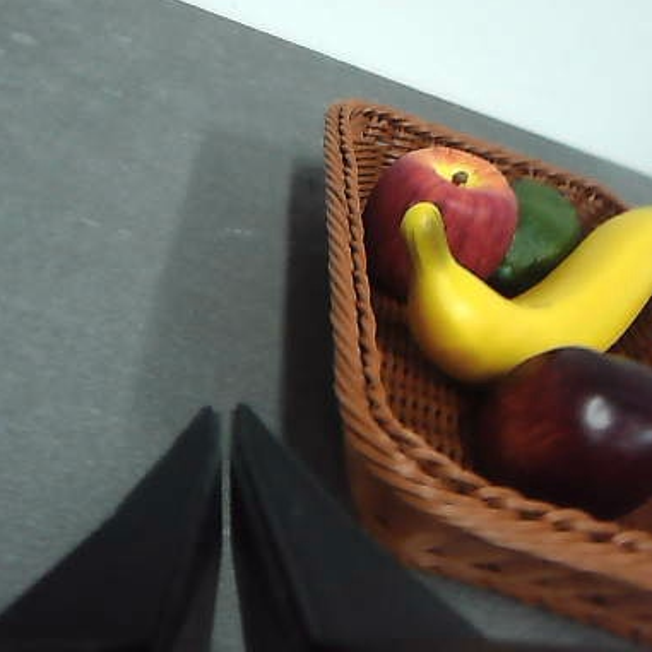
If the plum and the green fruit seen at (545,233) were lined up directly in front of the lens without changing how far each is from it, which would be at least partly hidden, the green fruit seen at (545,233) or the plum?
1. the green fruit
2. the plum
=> 1
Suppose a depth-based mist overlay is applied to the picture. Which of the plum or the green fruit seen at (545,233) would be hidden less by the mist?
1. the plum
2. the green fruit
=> 1
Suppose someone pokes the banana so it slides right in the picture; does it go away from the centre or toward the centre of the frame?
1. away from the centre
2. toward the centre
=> 1
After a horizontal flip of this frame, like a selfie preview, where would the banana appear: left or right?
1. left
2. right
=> 1
